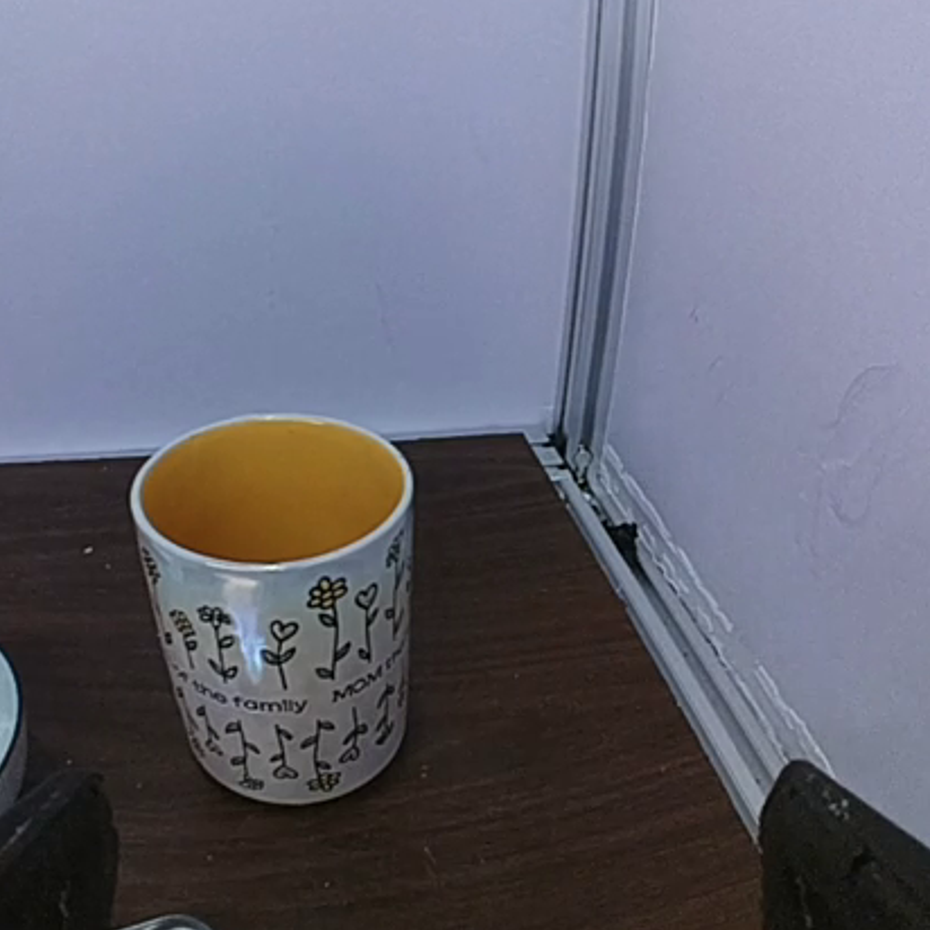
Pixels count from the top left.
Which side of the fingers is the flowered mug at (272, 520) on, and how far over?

5.7 cm to the left

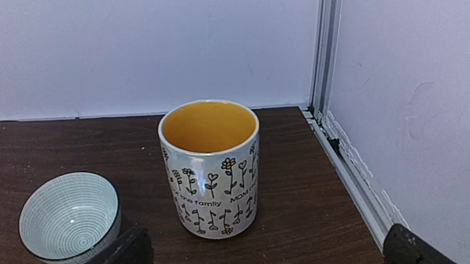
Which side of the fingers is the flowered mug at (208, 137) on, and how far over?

5.7 cm to the left

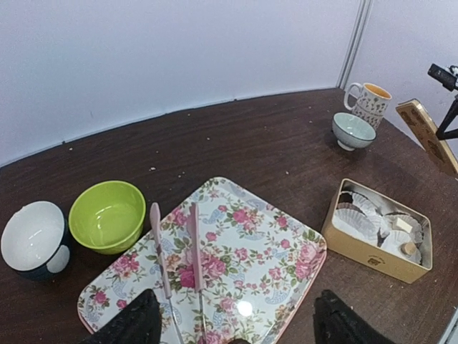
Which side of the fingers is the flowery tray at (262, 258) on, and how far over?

3.5 cm to the right

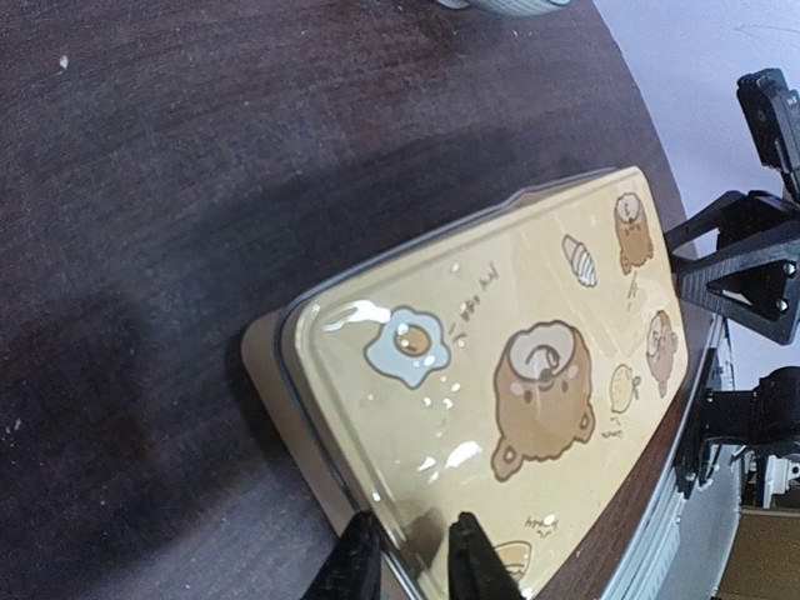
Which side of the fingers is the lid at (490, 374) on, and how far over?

2.0 cm to the right

